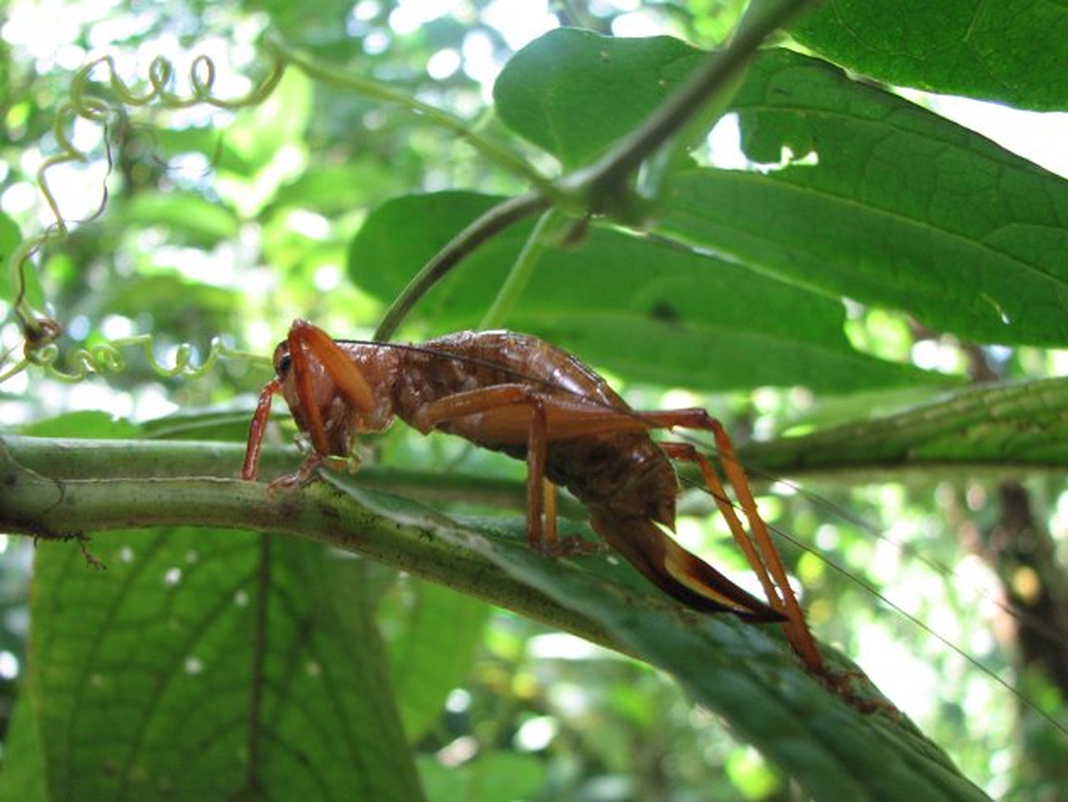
Measured from the camera, the large green leaf seen at (x=624, y=304) is 194mm away.
Of pixel (x=655, y=545) and pixel (x=216, y=612), the one sitting further away is pixel (x=216, y=612).
In the real scene, the large green leaf seen at (x=624, y=304) and pixel (x=655, y=545) are separated by 55mm, point to point.
The real-world distance between pixel (x=216, y=612) and pixel (x=43, y=640) is approximately 17mm.
The scene depth at pixel (x=43, y=640) is 165mm.
The distance from the camera to pixel (x=529, y=102) is 153mm.
